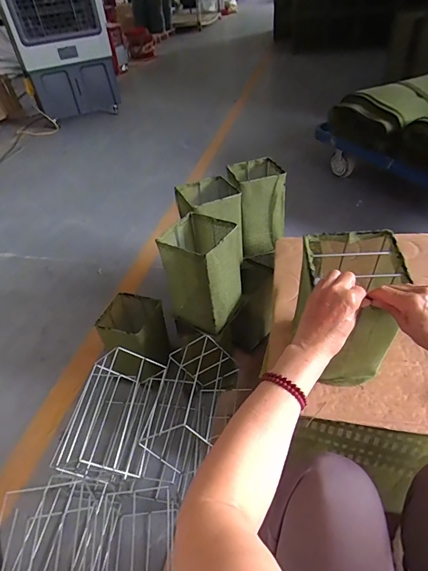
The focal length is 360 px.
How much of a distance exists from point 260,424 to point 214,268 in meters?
0.448

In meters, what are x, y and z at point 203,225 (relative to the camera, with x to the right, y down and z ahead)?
(-0.026, -0.147, 0.871)

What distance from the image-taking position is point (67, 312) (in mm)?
1378

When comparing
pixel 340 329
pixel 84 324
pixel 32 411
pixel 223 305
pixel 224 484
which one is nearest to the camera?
pixel 224 484

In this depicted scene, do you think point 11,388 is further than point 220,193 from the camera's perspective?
Yes

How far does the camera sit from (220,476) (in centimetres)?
32.9

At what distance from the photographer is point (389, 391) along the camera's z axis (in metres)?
0.648

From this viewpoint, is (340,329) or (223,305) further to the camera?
(223,305)

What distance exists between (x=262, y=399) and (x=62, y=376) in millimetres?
1030

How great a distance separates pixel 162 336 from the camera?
950 millimetres

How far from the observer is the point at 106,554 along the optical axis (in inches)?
28.84

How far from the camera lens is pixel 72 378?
1.244 m

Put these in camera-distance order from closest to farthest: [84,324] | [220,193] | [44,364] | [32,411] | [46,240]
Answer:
[220,193]
[32,411]
[44,364]
[84,324]
[46,240]

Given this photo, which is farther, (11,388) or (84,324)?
(84,324)

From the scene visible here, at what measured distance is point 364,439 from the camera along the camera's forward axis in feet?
2.294

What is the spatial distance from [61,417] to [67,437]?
1.211 ft

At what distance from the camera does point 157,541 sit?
781 mm

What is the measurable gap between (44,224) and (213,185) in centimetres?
130.5

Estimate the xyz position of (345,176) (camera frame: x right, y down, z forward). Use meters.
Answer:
(0.692, -0.572, 1.865)

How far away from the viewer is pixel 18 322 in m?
1.281

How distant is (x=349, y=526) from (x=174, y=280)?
570mm

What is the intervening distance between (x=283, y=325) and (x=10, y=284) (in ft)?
4.169

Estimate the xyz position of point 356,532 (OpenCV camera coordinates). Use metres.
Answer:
(0.158, 0.275, 0.394)
